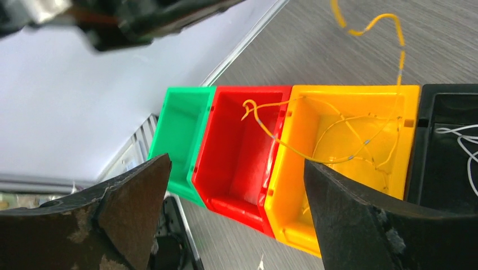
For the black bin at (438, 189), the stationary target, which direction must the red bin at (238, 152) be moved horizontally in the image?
Right.
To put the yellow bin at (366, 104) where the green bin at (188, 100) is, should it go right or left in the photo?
Left.
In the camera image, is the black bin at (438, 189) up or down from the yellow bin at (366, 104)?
Down.
